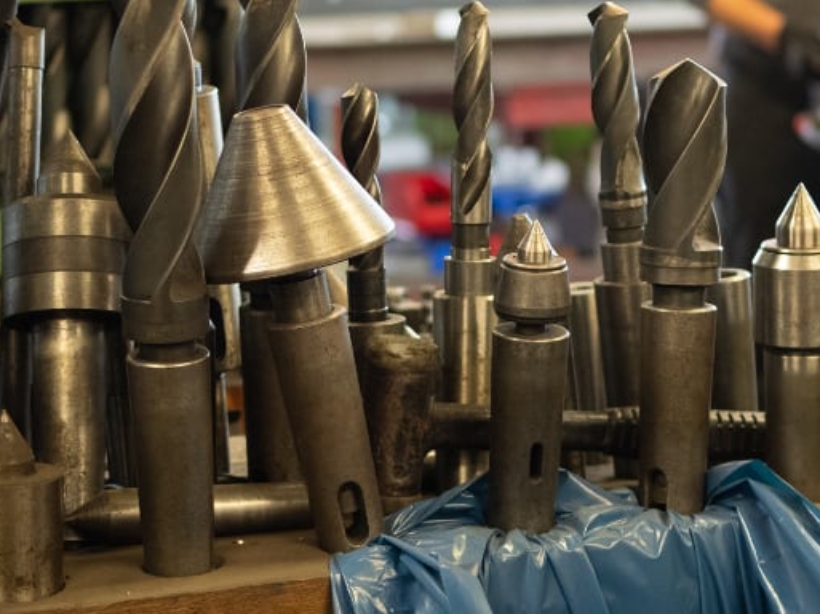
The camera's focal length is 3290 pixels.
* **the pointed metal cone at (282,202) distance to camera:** 1.84m
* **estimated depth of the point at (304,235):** 1.84m
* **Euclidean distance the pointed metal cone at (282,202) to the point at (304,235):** 0.02m
